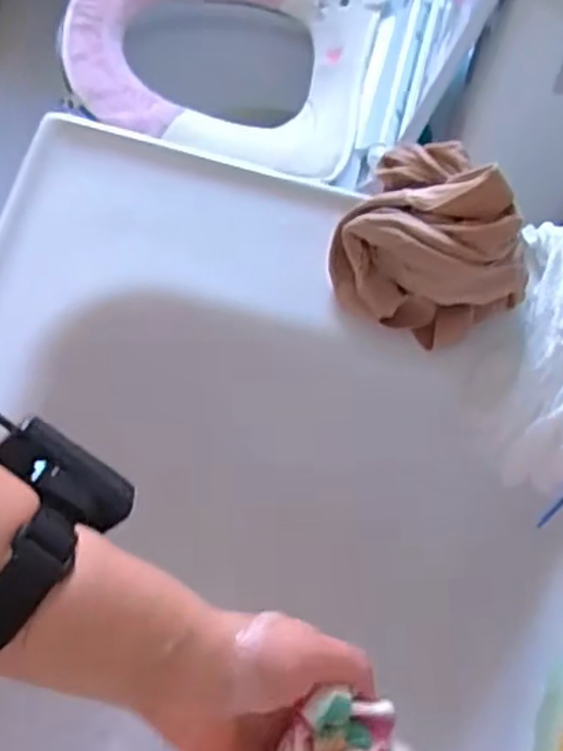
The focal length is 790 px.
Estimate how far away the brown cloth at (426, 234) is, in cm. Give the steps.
Edges: (428, 143), (430, 351)
Real span ≈ 11.7 cm
Span in pixels = √((430 - 428)² + (351 - 143)²) = 208 px
Distance = focal length · real span / span in pixels = 790 · 11.7 / 208 = 44.4 cm
